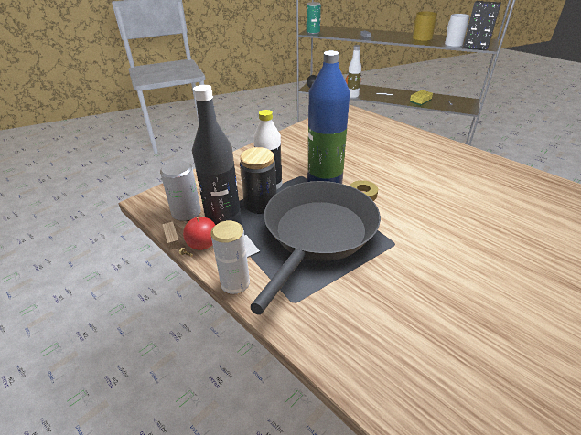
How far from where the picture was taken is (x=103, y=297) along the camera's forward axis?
5.316ft

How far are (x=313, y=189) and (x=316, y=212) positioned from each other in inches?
2.34

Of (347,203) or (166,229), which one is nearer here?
(166,229)

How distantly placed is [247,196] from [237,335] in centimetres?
80.2

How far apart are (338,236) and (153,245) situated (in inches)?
52.06

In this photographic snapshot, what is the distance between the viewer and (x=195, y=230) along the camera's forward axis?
0.740 metres

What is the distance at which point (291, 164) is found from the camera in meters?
1.035

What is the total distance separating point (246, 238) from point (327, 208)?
0.200 metres

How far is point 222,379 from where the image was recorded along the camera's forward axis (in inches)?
52.21

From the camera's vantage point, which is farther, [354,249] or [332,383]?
[354,249]

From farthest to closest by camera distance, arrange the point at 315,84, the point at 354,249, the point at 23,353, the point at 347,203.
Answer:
the point at 23,353
the point at 347,203
the point at 315,84
the point at 354,249

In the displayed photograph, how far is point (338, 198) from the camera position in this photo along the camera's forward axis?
88.1cm

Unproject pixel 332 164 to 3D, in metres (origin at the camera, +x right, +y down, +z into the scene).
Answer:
(0.097, -0.123, 0.882)

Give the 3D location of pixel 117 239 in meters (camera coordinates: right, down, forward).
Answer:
(-0.861, 0.111, 1.905)

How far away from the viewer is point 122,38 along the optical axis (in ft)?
8.065

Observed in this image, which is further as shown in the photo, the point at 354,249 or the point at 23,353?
the point at 23,353

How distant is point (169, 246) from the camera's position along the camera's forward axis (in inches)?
30.49

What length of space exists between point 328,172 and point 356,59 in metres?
1.106

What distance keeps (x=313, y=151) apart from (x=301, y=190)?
0.094 meters

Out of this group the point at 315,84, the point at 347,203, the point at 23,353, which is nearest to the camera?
the point at 315,84

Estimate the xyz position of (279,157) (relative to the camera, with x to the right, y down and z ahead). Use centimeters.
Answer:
(-2.6, -14.1, 89.9)

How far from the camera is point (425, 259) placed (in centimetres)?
74.7

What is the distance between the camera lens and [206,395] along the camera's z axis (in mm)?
1284
